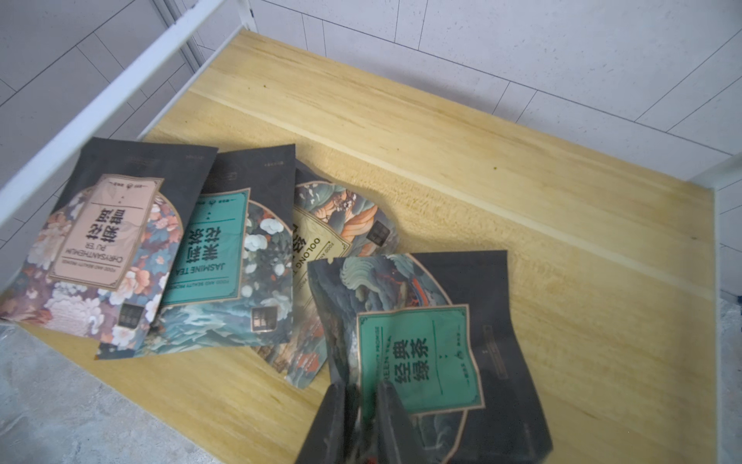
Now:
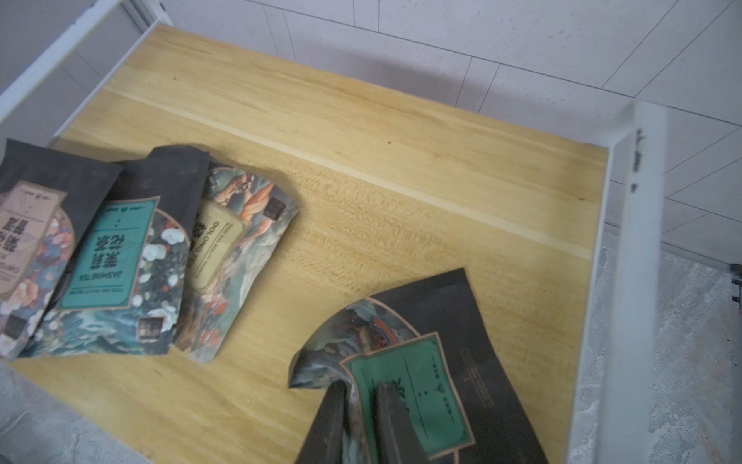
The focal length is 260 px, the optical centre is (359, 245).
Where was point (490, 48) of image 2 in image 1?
[531, 75]
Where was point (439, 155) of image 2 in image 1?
[547, 184]
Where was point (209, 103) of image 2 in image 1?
[303, 114]
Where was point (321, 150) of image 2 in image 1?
[426, 171]
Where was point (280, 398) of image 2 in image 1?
hidden
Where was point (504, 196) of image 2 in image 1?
[617, 231]
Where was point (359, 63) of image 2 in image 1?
[394, 78]
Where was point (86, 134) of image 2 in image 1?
[173, 136]
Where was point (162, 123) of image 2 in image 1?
[255, 131]
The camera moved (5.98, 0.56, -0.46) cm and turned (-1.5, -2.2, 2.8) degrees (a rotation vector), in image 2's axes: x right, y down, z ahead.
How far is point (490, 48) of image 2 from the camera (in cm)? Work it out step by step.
Match in image 1: (531, 75)
Lens distortion: small, but non-square pixels can throw off triangulation
Depth by eye ≈ 32.9 cm
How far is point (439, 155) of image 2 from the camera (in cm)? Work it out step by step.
Match in image 1: (547, 184)
Lens distortion: small
With the camera's turn undone = (547, 184) rotated by (1.5, 2.2, -2.8) degrees = (561, 165)
Parallax in x = 561 - 439 = 122 px
Pixels from centre = 561 - 359 = 202 px
Depth = (focal length * move right - pixels from centre * move ahead) / parallax = (260 * 5.98 - 202 * (-0.46)) / 122 = (1554.8 - (-92.92)) / 122 = 1647.72 / 122 = 13.5 cm
